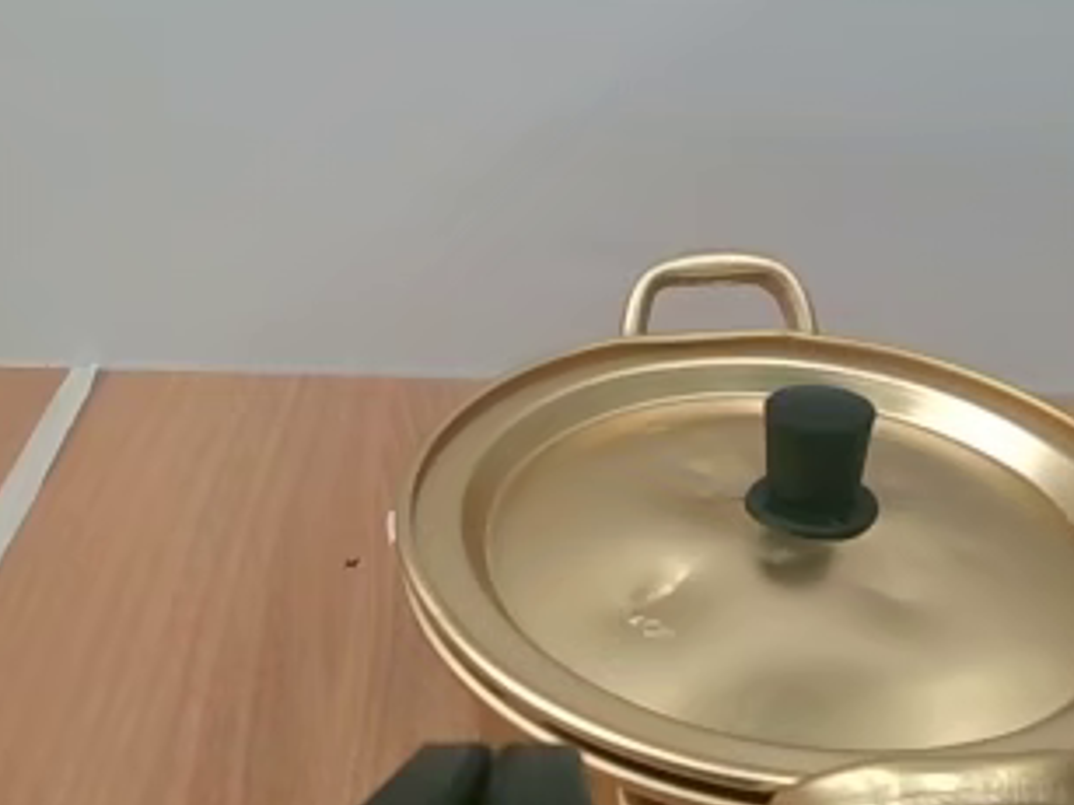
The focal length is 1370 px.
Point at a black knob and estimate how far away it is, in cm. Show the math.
Pixel: (809, 495)
Edges: (811, 386), (811, 537)
Apparent size = 537 - 386 = 151 px
Actual size ≈ 3.1 cm
Depth = focal length × actual size / apparent size = 1370 × 3.1 / 151 = 28.1 cm
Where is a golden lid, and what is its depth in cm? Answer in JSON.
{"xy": [613, 519], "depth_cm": 28.4}
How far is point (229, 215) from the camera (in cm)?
45.3
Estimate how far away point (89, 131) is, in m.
0.435
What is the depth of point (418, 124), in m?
0.441
